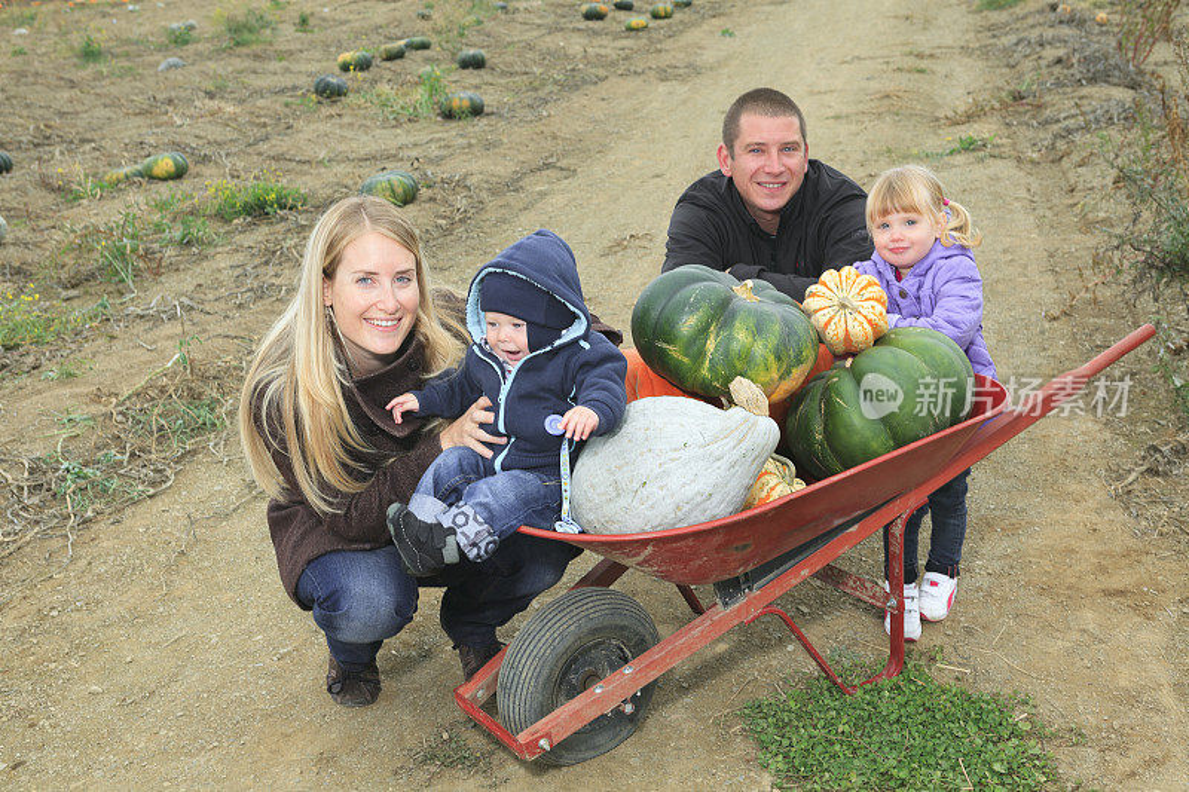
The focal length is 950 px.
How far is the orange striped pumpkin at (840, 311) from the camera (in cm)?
330.3
